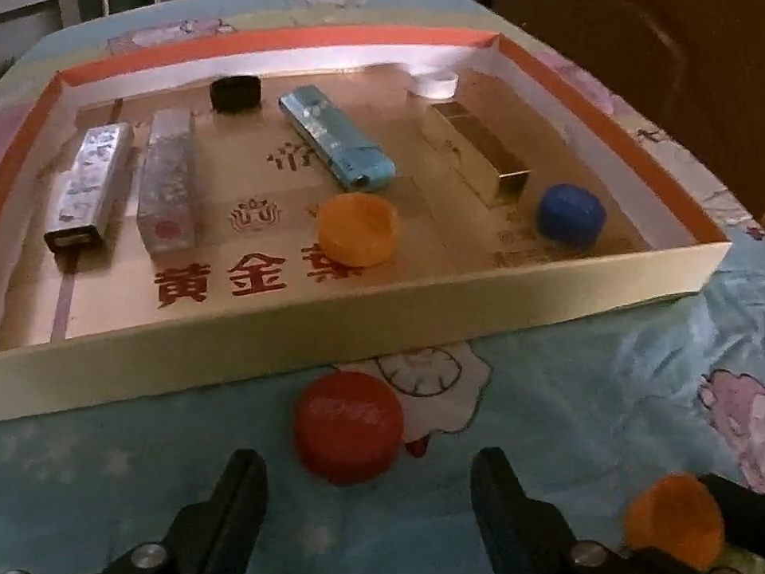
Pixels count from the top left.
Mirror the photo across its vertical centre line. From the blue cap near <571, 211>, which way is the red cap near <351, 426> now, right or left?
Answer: Right
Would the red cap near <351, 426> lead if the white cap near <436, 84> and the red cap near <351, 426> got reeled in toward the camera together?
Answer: Yes
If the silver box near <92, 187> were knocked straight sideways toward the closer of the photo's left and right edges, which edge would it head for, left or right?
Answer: Left
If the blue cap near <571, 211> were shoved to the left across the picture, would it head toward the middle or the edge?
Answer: The middle
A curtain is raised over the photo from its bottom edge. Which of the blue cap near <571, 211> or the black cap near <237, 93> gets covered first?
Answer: The blue cap
